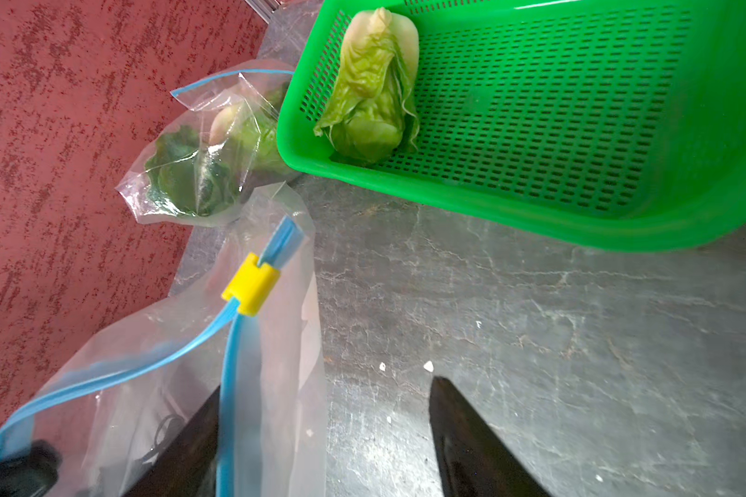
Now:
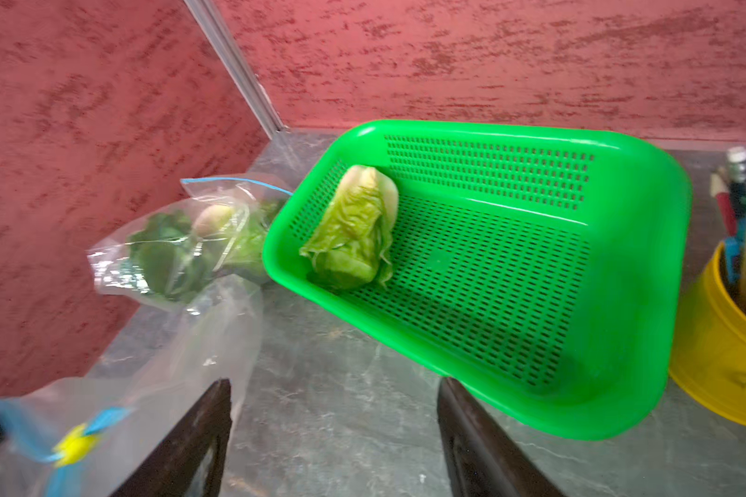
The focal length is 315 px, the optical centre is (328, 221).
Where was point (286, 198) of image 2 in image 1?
[289, 78]
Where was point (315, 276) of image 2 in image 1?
[338, 155]
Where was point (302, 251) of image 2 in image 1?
[317, 130]
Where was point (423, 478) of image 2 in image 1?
[479, 323]
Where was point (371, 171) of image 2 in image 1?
[380, 13]
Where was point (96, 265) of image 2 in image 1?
[128, 198]
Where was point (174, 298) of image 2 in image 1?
[206, 213]
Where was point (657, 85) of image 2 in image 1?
out of view
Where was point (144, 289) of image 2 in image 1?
[174, 210]
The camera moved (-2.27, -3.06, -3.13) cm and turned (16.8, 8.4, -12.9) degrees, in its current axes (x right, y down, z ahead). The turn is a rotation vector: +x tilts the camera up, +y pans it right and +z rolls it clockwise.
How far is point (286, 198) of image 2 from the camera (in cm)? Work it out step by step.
Same point in image 1: (289, 78)
Lens distortion: small, but non-square pixels can throw off triangulation
Estimated depth ≈ 44.4 cm
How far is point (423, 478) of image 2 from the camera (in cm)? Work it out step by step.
Same point in image 1: (479, 323)
Lens distortion: small, but non-square pixels can throw off triangulation
Estimated depth ≈ 28.6 cm
